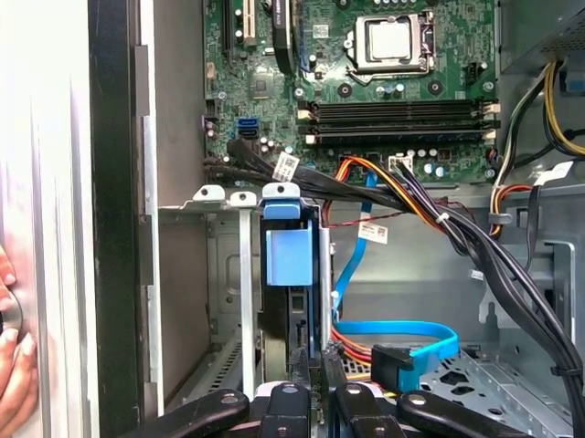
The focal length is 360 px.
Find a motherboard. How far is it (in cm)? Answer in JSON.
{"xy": [322, 81], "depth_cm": 30.6}
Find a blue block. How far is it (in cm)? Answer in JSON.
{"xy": [289, 246], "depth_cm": 16.9}
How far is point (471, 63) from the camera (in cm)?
29.2
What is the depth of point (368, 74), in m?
0.303
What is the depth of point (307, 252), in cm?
17.0
